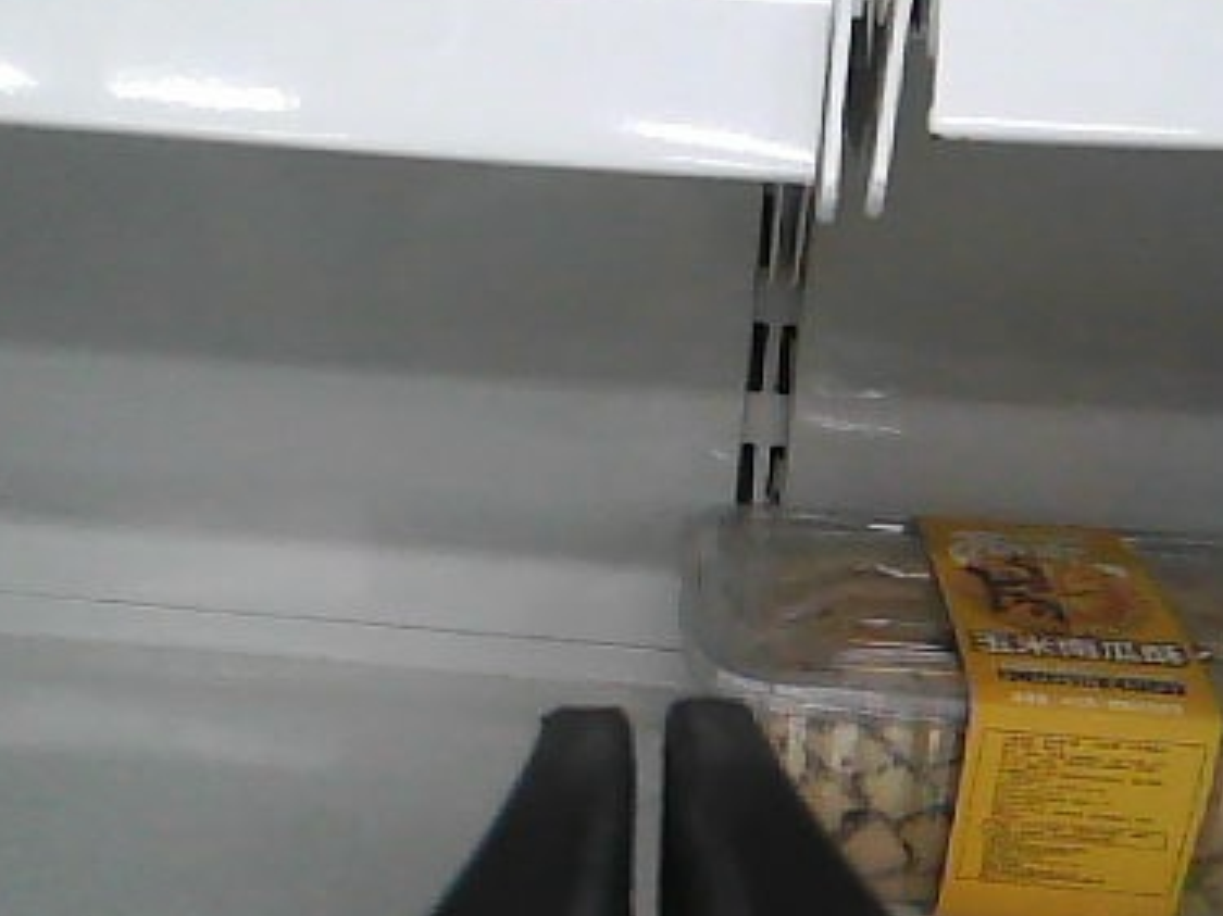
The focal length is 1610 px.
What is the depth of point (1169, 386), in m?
0.605
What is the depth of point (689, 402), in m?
0.624
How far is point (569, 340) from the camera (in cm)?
62.1
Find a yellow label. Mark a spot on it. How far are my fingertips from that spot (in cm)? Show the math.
Where the fingertips would meet: at (633, 819), depth: about 12.0 cm
Yellow label: at (1090, 735), depth: about 47.1 cm
Ahead = object depth - fingertip depth = 47.1 - 12.0 = 35.1 cm
Right of the fingertips: about 13.3 cm
Down from the fingertips: about 6.3 cm
Straight-line distance = sqrt(ahead^2 + right^2 + down^2) = sqrt(35.1^2 + 13.3^2 + 6.3^2) = 38.1 cm
